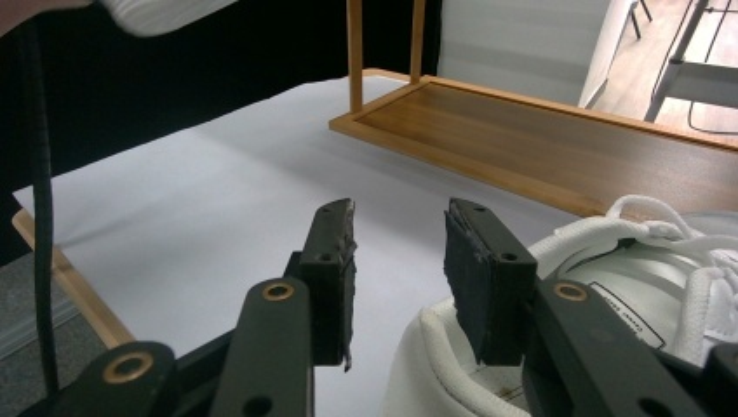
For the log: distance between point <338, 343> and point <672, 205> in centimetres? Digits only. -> 36.9
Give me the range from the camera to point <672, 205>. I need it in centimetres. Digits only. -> 32.7
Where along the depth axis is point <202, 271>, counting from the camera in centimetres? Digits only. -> 28.9
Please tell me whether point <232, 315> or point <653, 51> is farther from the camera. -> point <653, 51>
